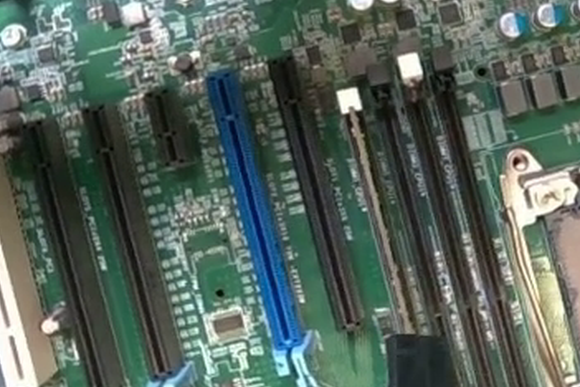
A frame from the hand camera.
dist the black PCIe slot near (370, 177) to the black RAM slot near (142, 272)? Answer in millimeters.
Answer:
about 78 mm
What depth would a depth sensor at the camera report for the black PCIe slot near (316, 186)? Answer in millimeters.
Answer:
about 206 mm
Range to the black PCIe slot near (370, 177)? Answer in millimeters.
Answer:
about 213 mm
